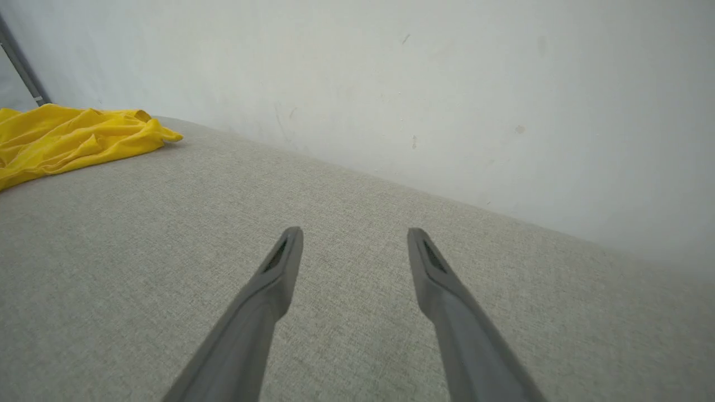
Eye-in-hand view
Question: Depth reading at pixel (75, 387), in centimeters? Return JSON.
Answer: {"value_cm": 12.6}

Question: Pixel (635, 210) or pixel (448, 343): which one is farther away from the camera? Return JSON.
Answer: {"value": "pixel (635, 210)"}

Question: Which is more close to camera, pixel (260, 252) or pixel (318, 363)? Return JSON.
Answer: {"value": "pixel (318, 363)"}

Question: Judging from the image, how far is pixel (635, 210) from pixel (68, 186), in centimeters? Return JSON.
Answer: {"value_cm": 60.7}

